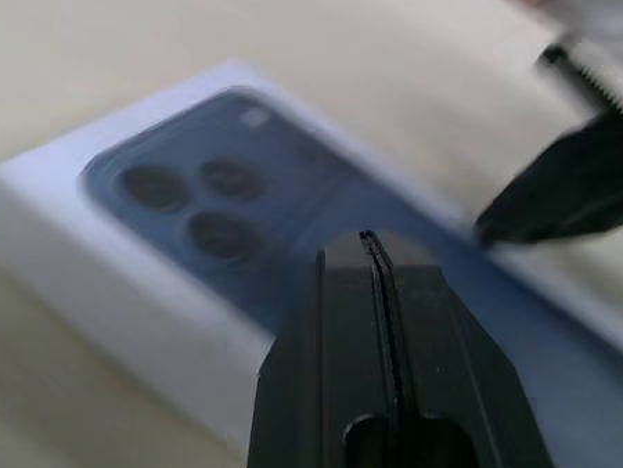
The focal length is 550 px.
Estimate how far point (391, 328) lies from point (39, 197) in the physical scene.
(a) 0.08 m
(b) 0.79 m
(c) 0.17 m
(d) 0.36 m
(a) 0.08 m
Point (248, 182) is how far from the camera?
(a) 0.14 m
(b) 0.21 m
(a) 0.14 m
how far away is point (391, 328) from the camera in this shot
(a) 0.04 m
(b) 0.07 m
(c) 0.13 m
(b) 0.07 m
